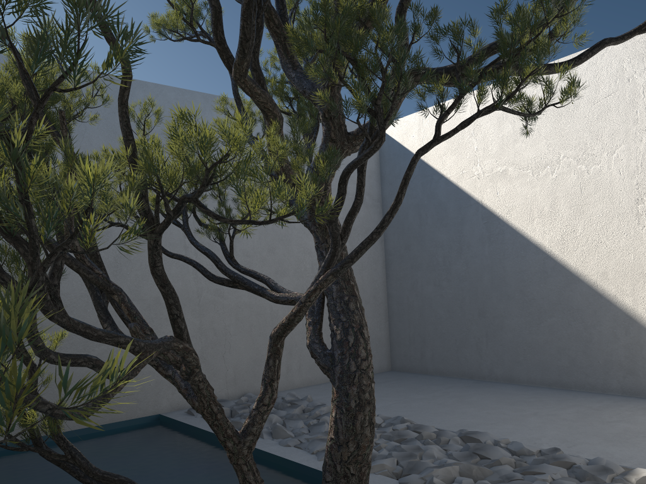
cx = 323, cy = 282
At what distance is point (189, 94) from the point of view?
4.87m

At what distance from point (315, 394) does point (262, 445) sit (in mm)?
1611

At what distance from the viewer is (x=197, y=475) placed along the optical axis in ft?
10.2

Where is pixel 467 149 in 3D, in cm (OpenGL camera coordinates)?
(139, 128, -537)

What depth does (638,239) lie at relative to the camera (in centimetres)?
420

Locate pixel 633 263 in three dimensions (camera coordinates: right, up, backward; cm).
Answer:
(236, 14, -423)

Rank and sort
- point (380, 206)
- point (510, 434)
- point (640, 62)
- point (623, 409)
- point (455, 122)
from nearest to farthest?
point (510, 434) → point (623, 409) → point (640, 62) → point (455, 122) → point (380, 206)

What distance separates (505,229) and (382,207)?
63.0 inches

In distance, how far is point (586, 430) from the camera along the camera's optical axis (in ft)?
11.1

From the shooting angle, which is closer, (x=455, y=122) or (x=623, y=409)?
(x=623, y=409)

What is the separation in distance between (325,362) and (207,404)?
509 millimetres

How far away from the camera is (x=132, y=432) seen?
4.21 meters

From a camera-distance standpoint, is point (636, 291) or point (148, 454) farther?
point (636, 291)

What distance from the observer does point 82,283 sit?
13.9ft

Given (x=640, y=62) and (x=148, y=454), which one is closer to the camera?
(x=148, y=454)

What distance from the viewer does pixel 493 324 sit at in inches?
205

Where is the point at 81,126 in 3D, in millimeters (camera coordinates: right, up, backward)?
(-1856, 1202, -4292)

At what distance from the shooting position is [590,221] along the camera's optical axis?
4.47 m

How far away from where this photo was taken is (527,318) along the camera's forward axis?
16.2 feet

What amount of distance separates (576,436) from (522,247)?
6.82 ft

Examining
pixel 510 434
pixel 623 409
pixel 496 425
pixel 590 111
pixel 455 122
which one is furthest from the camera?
pixel 455 122

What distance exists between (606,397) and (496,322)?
1.17m

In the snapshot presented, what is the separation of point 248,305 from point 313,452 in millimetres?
2175
